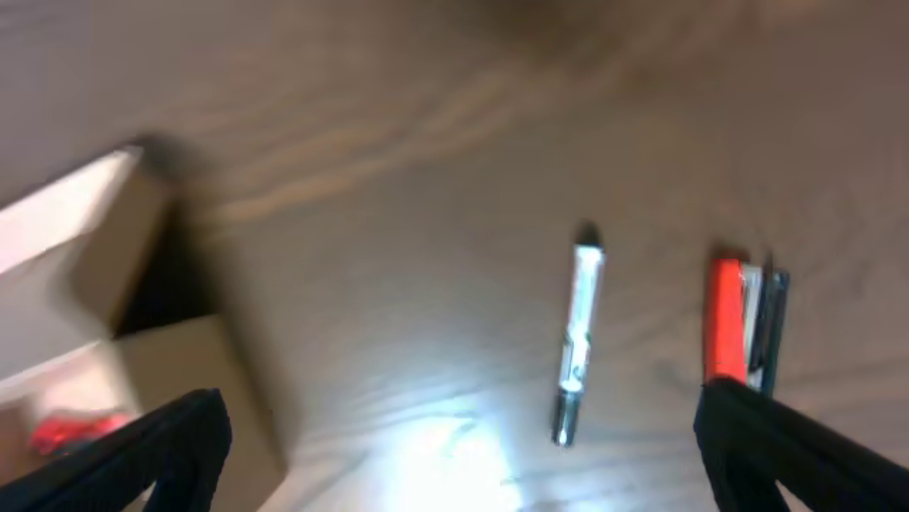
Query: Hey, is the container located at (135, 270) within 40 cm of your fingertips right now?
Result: yes
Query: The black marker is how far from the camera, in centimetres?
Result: 30.2
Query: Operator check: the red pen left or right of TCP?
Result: right
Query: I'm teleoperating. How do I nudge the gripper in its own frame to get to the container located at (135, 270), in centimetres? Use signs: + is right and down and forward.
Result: [-20.0, 5.8, 18.5]
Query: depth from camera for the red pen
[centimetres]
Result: 27.4
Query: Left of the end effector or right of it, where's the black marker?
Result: right
